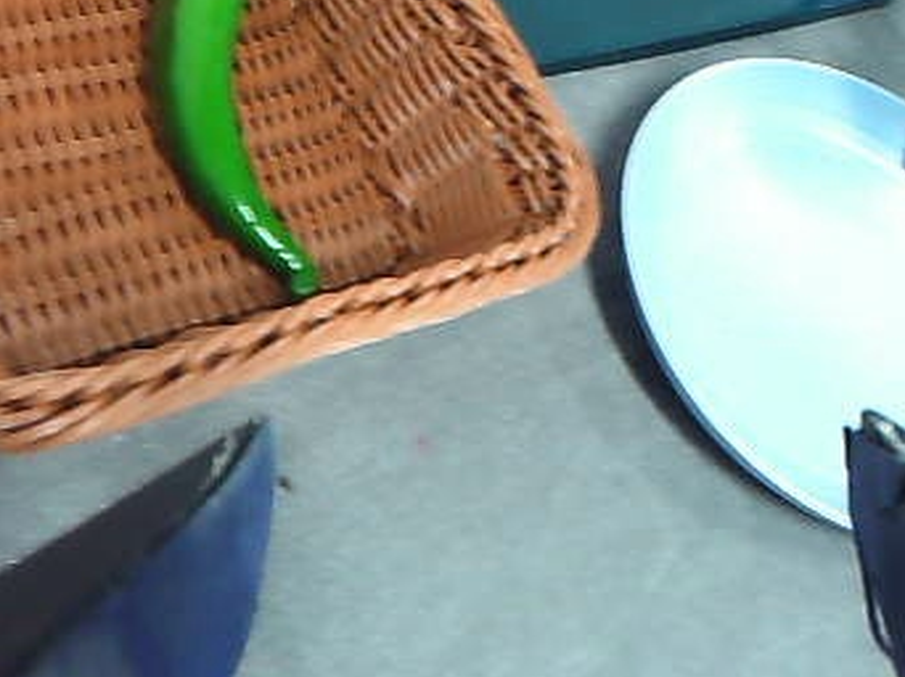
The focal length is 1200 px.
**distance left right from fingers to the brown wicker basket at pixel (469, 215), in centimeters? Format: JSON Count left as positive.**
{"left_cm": 2.9}

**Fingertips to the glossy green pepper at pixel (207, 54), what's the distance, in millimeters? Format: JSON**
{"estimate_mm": 259}

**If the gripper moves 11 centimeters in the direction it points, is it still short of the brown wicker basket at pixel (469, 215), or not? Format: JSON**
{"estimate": true}

